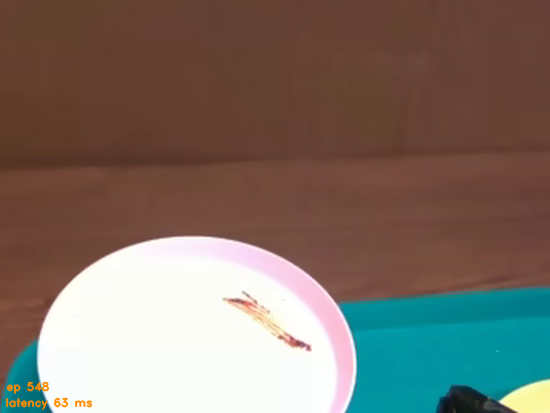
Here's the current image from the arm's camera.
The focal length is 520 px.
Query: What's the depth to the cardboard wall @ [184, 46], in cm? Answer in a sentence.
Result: The camera is separated from the cardboard wall @ [184, 46] by 55.2 cm.
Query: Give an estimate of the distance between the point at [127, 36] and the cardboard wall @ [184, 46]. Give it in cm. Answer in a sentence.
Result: Taking depth into account, the point at [127, 36] and the cardboard wall @ [184, 46] are 6.2 cm apart.
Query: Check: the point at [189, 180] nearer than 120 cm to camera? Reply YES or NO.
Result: YES
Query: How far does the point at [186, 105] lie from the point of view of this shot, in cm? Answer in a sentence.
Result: Relative to the camera, the point at [186, 105] sits at a depth of 58.4 cm.
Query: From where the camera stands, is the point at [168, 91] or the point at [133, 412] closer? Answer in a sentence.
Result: Between the point at [168, 91] and the point at [133, 412], the one closer to the camera is the point at [133, 412].
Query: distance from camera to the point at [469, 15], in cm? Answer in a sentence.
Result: The depth of the point at [469, 15] is 60.4 cm.
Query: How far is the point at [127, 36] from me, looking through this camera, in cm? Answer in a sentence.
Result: The distance from the camera to the point at [127, 36] comes out to 53.4 cm.
